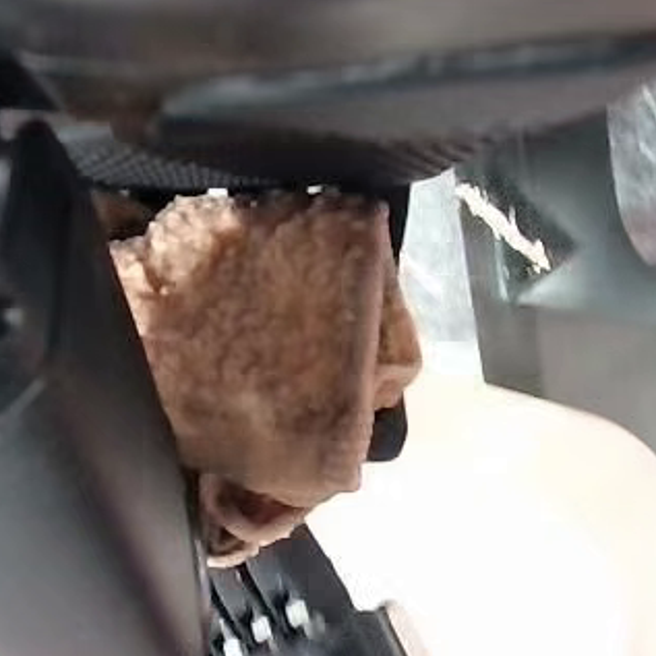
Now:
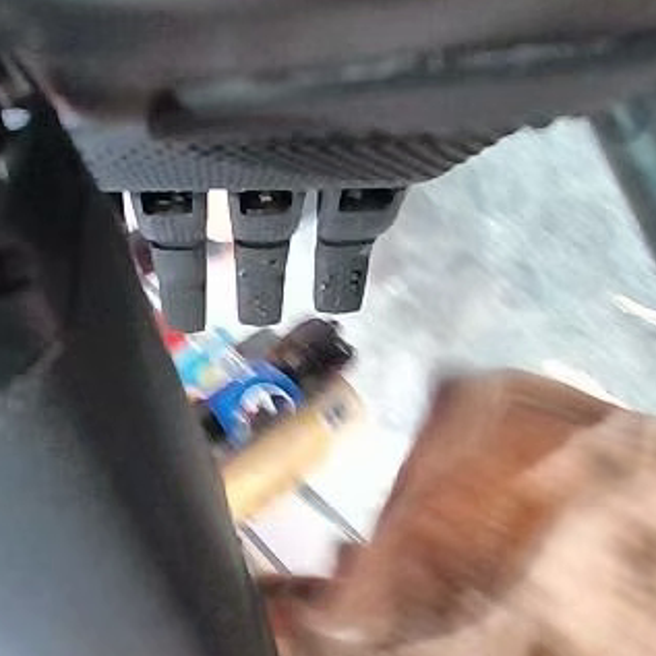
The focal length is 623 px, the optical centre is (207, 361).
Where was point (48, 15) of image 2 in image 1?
on the gripper
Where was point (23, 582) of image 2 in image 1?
moved
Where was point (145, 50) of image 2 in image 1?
on the gripper
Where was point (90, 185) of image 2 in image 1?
on the gripper
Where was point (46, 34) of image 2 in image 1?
on the gripper
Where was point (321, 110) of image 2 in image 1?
on the gripper
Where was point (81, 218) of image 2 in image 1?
on the gripper
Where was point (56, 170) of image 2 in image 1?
on the gripper
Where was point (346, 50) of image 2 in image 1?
on the gripper
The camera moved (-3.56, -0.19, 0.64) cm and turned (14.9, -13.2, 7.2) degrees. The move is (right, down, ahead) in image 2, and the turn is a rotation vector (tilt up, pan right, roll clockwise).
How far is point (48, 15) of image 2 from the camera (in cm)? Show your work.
Same point in image 1: it moves with the camera, so can't triangulate
Depth ≈ 4.8 cm
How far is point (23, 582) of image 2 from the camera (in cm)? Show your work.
Same point in image 1: it moved, so can't triangulate
Depth ≈ 7.5 cm
